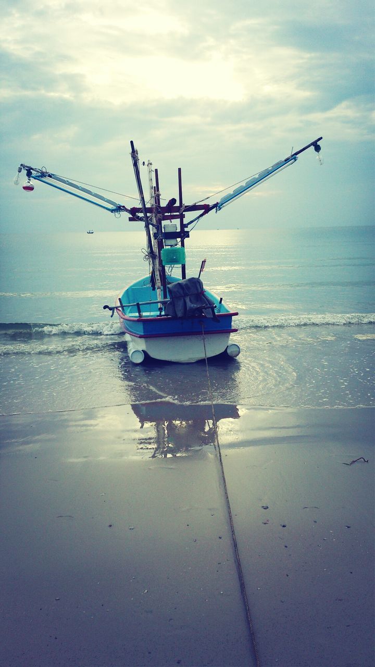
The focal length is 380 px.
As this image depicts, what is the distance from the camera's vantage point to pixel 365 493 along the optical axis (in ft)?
13.9

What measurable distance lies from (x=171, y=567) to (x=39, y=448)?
294cm

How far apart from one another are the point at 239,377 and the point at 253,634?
620 cm

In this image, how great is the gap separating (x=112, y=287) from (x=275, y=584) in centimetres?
2588

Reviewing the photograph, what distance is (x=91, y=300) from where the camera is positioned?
22.6 metres

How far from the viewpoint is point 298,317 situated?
1578cm

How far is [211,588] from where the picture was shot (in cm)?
308

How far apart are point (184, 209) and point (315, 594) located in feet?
30.5

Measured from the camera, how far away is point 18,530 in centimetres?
380

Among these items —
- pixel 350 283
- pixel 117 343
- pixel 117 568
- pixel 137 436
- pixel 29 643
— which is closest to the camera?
pixel 29 643

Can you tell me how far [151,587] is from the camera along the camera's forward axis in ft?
10.2

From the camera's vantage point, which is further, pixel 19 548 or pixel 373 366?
pixel 373 366

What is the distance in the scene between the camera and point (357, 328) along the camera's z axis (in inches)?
532

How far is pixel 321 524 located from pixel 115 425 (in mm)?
3539

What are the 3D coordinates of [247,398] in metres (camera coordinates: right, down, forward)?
(1.17, 1.26, 7.40)

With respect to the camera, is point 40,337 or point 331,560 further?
point 40,337

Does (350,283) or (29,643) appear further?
(350,283)

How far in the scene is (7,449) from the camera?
5445 mm

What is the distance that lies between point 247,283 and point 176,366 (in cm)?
1999

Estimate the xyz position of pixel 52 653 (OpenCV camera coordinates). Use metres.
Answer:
(-0.93, 2.20, 2.62)

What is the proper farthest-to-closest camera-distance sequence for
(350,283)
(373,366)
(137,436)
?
(350,283) > (373,366) > (137,436)

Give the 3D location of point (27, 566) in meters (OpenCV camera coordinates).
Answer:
(-1.41, 2.05, 3.35)

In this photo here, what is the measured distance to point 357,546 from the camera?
11.4ft
